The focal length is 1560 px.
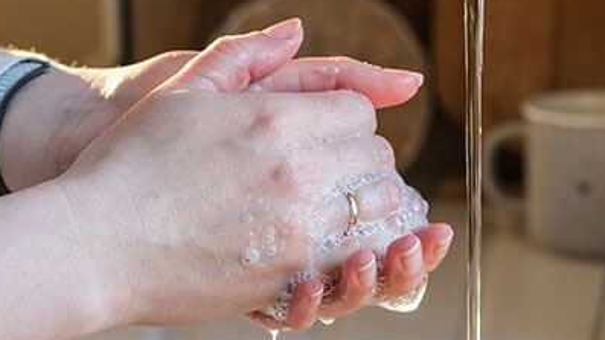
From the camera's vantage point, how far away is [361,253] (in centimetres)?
64

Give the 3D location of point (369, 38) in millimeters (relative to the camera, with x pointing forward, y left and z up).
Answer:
(1259, -54, 106)

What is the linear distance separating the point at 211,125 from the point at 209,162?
18mm

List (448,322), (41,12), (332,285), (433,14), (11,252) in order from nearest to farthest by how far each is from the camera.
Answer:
(11,252) < (332,285) < (448,322) < (433,14) < (41,12)

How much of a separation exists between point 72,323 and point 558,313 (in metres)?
0.57

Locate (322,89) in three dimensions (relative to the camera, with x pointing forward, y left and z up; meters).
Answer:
(0.74, -0.01, 0.04)

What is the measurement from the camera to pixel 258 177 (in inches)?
23.8

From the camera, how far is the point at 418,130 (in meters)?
1.28

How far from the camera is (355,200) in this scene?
2.16 ft

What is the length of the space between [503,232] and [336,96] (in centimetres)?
57

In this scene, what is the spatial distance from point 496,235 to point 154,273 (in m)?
0.66

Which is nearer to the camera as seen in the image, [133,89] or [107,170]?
[107,170]

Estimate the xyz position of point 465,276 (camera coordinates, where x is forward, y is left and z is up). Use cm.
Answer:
(114, -12, -8)

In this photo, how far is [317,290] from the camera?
63 cm

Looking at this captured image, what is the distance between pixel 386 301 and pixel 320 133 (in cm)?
10

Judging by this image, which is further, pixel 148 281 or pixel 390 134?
pixel 390 134

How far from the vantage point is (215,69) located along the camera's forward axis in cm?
67

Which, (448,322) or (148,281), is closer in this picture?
(148,281)

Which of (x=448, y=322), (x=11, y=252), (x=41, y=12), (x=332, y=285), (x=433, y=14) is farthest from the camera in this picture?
(x=41, y=12)

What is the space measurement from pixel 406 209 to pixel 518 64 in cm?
56

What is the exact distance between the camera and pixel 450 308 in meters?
1.09

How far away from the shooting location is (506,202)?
1.20 metres

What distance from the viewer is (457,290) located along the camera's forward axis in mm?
1118
